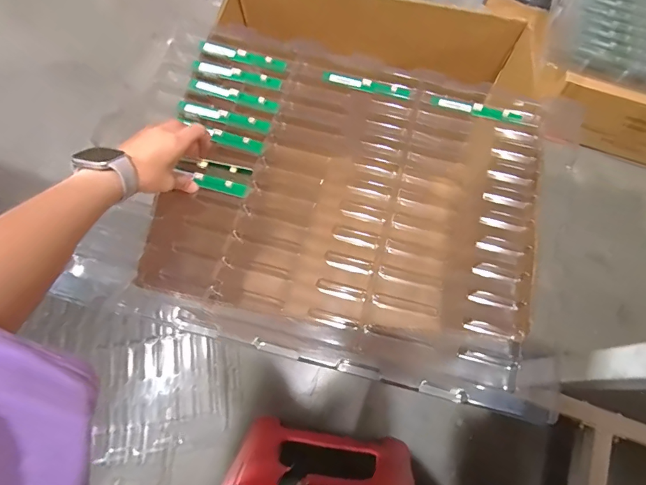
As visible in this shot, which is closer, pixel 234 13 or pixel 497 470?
pixel 234 13

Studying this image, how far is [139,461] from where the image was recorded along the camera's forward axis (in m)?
0.943

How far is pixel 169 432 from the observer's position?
97.0 cm

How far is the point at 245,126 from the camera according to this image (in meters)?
0.605

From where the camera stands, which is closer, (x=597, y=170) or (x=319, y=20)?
(x=319, y=20)

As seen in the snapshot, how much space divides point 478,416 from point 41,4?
5.992 ft

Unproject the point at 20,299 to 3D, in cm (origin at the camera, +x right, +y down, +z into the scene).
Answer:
(-23.9, 4.5, 34.8)

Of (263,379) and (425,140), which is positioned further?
(263,379)

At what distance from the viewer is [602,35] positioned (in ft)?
3.255

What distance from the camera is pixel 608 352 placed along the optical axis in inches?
18.82

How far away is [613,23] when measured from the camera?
3.270ft

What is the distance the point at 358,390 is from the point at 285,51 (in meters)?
0.771

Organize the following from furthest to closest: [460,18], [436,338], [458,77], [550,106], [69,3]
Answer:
[69,3] → [550,106] → [458,77] → [460,18] → [436,338]

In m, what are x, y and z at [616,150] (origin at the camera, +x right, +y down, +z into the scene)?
(0.841, -0.264, 1.100)

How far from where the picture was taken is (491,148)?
1.889 ft

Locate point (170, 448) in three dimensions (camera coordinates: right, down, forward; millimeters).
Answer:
(-342, 469, 963)

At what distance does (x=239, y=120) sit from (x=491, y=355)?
0.472m

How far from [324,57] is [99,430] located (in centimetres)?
91.5

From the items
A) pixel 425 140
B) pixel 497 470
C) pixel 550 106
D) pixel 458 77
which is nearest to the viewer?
pixel 425 140

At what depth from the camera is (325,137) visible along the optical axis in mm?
606

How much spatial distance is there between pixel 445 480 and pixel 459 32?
3.136 ft

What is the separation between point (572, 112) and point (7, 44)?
174.5cm

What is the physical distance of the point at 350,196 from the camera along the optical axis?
0.583 metres
